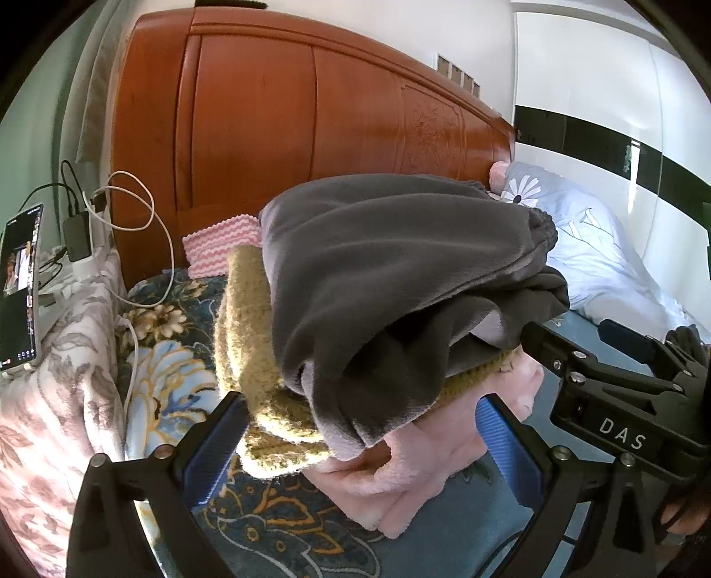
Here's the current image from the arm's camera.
Q1. What's the distance to the spot at pixel 217,284 from the camera position? Give it in millimeters. No need to be exact. Number only.
A1. 388

Q2. What's the distance to the spot at pixel 226,445 from the camera position? Give it in millimeters. No need to be exact. Number only.
A2. 80

Q3. What's the distance to the spot at pixel 457,431 from the camera position? Give it in millimeters. No need to be exact. Number only.
A3. 153

